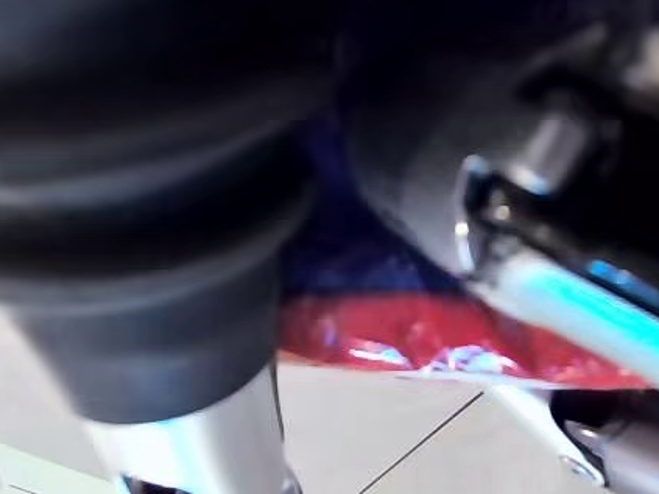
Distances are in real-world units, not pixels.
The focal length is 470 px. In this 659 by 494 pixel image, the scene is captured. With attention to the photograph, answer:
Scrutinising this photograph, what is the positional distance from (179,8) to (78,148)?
0.125 feet

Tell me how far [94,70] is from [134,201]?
0.059 feet

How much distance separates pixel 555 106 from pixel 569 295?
0.040 meters

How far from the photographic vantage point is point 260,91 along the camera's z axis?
0.073 m

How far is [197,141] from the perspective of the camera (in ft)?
0.226

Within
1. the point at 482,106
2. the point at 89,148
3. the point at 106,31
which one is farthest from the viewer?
the point at 482,106

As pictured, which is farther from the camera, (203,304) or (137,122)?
(203,304)

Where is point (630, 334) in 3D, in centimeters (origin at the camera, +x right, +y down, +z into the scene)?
(6.7, 1.9, 10.1)

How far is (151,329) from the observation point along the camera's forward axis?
116 mm

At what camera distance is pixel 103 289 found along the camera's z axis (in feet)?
0.221

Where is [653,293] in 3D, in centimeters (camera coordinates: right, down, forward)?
(6.8, 1.0, 9.6)

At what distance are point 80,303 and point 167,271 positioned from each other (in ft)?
0.044

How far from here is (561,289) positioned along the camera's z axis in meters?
0.105

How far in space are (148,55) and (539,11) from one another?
0.084 metres

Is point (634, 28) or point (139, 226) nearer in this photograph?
point (139, 226)

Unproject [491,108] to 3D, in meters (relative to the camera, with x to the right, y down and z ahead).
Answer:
(0.036, -0.031, 0.109)

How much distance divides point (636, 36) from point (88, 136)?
0.336 feet

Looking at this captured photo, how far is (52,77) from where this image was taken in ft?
0.227

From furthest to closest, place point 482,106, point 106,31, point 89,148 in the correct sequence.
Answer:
point 482,106
point 106,31
point 89,148

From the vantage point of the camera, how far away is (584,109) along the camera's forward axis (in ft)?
0.319

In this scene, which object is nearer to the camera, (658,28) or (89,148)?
(89,148)

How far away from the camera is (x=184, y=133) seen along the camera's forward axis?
0.222 ft

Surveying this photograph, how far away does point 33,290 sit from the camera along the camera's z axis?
0.244ft
